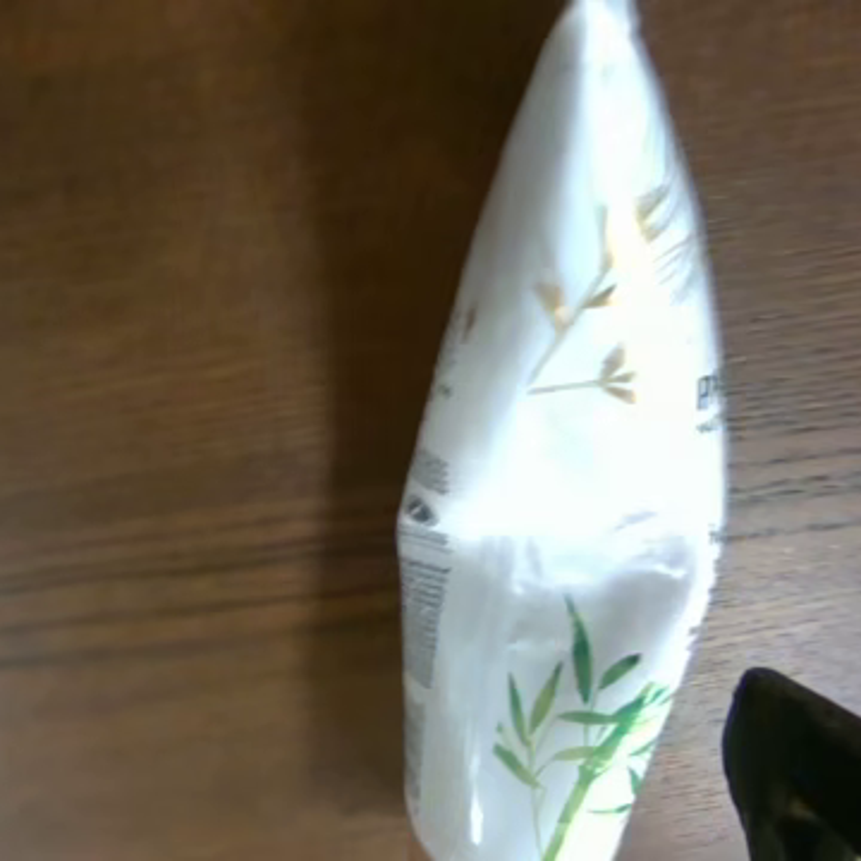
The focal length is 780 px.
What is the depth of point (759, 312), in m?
0.18
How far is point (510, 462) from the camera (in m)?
0.14
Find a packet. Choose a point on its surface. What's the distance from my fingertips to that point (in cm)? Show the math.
Where the fingertips would meet: pixel (317, 712), depth ≈ 9.5 cm
Packet: pixel (560, 513), depth ≈ 14.5 cm
Forward = object depth - fingertip depth = 14.5 - 9.5 = 5.0 cm
Right of the fingertips ≈ 4.5 cm
Down from the fingertips ≈ -1.9 cm
Total distance = sqrt(forward^2 + right^2 + down^2) = sqrt(5.0^2 + 4.5^2 + (-1.9)^2) = 7.0 cm
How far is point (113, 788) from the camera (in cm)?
20.9
